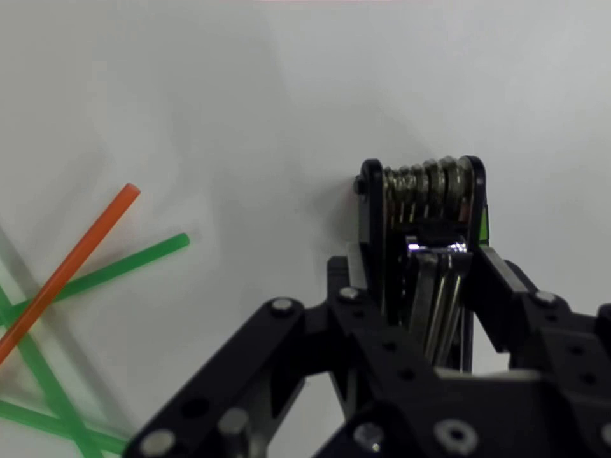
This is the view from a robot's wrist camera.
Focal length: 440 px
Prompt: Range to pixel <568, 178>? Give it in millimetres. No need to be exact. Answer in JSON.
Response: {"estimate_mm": 255}

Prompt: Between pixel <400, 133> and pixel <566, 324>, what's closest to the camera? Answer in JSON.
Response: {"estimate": "pixel <566, 324>"}

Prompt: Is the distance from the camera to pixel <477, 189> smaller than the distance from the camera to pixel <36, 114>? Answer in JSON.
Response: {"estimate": true}

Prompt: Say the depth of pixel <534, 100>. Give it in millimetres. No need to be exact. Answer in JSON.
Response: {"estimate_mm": 248}

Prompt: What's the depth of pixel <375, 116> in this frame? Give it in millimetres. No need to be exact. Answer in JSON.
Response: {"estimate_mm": 246}

